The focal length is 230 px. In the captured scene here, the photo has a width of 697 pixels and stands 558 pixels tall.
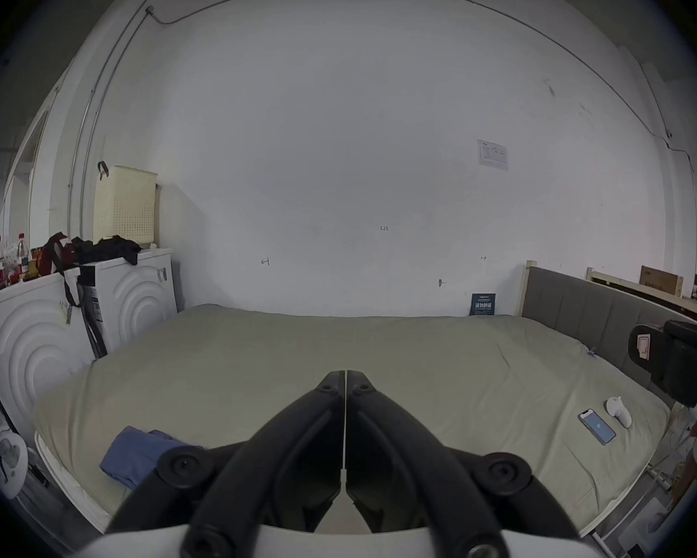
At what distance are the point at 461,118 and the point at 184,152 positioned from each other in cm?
172.3

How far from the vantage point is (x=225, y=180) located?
3.687ft

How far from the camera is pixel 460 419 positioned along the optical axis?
455mm

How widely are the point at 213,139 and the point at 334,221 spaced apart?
3.039 feet

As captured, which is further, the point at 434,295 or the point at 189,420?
the point at 434,295

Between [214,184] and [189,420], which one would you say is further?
[214,184]

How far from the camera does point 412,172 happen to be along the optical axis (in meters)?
1.11

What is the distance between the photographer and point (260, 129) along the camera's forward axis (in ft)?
3.50

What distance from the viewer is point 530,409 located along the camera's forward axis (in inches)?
17.00

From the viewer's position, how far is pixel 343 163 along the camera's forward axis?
1.11m

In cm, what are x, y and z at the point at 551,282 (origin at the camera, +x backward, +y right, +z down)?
(-91.0, 107.0, 2.2)

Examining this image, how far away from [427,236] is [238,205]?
1.05 metres

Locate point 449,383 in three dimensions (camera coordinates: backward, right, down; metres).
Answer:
(-0.606, 0.302, 0.315)

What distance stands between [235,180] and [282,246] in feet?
1.58

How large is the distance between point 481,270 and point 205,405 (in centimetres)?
141.7

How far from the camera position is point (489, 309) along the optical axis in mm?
1249

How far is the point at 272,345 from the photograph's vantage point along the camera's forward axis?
0.82 m

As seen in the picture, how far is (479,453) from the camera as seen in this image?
345 mm

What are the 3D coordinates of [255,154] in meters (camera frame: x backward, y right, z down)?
(-1.098, -0.518, -0.693)

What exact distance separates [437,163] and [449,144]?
150mm
